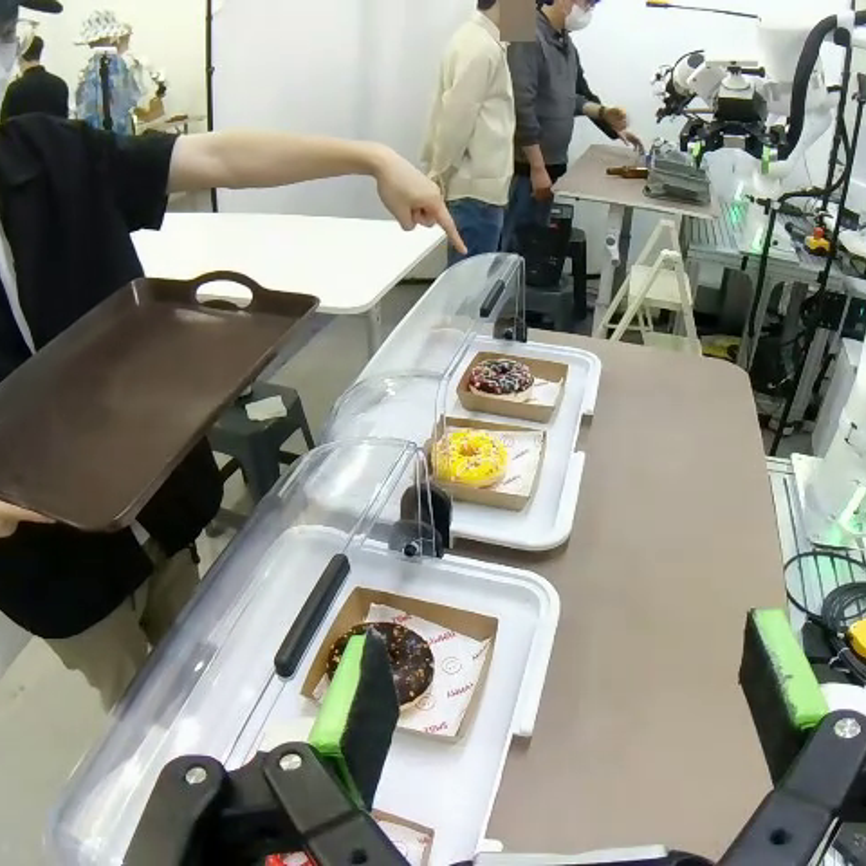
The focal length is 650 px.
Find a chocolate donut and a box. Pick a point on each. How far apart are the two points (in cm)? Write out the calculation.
Chocolate donut: at (500, 377), depth ≈ 93.2 cm
Box: at (549, 370), depth ≈ 99.3 cm
Gap across the image ≈ 7.6 cm
Depth gap = 99.3 - 93.2 = 6.1 cm
Straight-line distance = √(gap across the image² + depth gap²) = √(7.6² + 6.1²) = 9.7 cm
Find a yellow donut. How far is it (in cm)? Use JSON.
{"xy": [468, 455], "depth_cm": 78.2}
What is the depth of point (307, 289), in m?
1.259
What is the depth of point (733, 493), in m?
0.802
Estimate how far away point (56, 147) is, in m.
0.524
